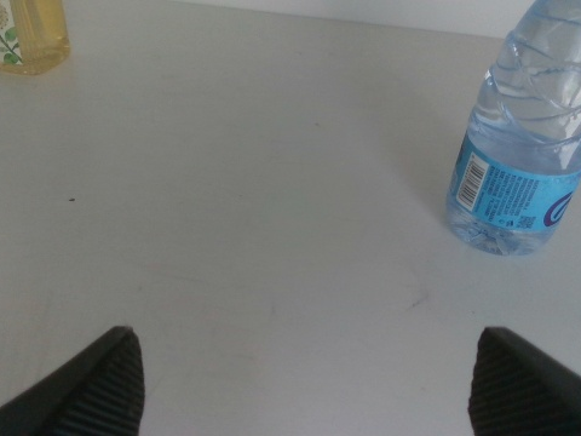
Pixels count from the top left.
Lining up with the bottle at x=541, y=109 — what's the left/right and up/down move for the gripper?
right 4.6 inches / up 1.1 inches
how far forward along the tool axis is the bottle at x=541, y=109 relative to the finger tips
6.4 inches
